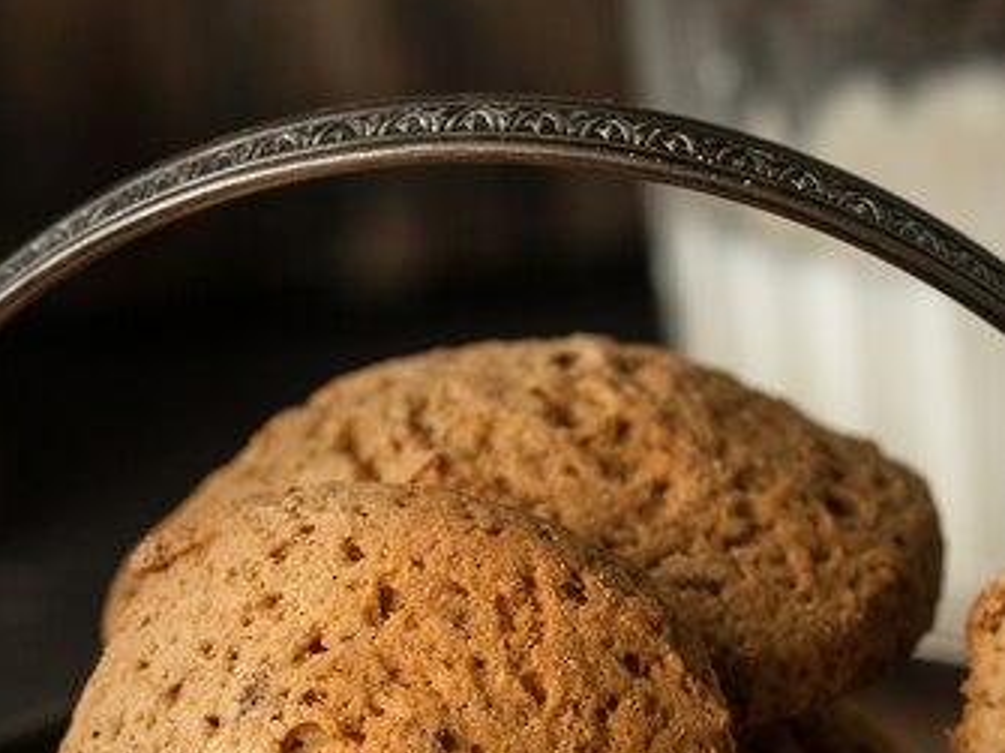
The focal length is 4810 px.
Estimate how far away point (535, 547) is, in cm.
42.4
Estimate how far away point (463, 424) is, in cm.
45.2
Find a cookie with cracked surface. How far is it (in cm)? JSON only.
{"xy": [643, 493], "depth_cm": 44.6}
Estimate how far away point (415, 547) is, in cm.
42.3
